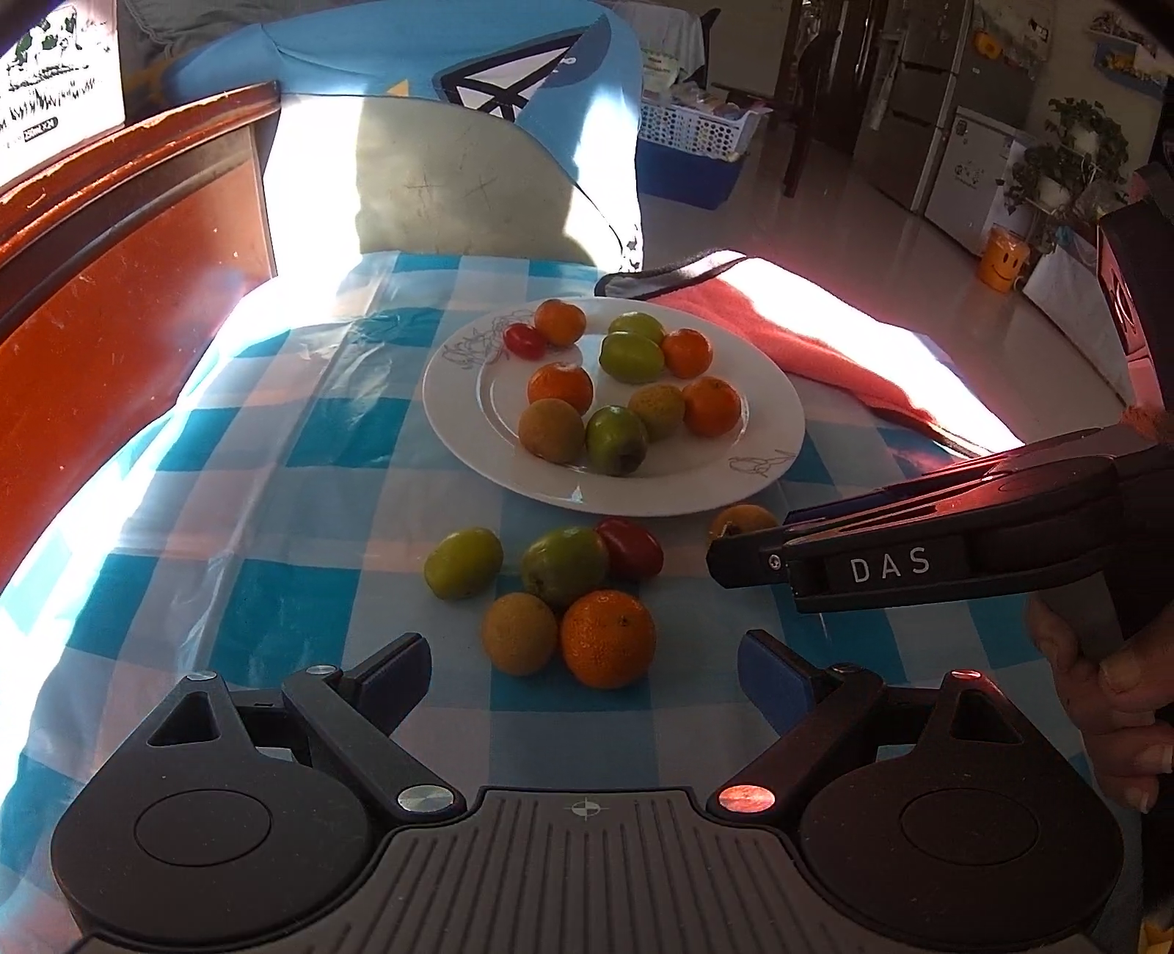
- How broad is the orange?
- 3.2cm.
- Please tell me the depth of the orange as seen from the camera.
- 17.1cm.
